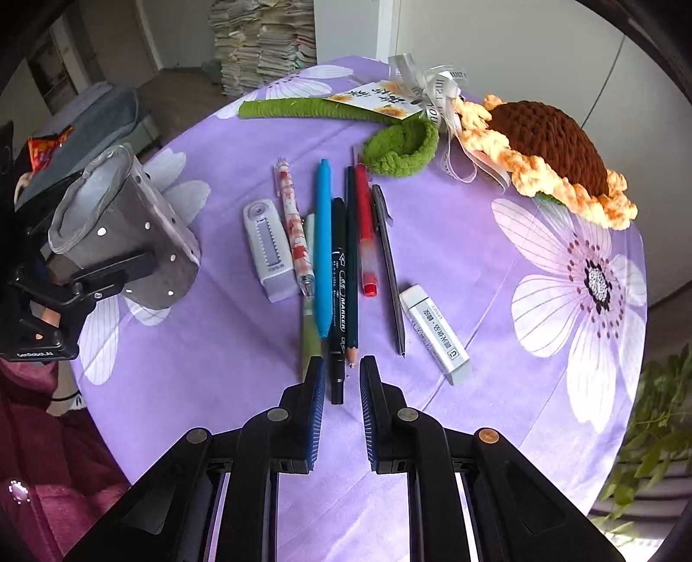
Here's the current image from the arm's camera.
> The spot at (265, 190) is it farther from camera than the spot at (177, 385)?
yes
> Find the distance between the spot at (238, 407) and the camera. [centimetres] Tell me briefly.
14.1 centimetres.
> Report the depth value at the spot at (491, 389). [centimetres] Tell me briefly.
I'd say 14.3 centimetres.
